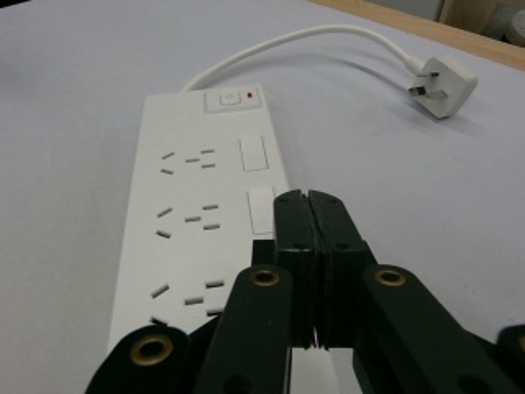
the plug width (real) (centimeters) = 3.5
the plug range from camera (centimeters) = 25.2
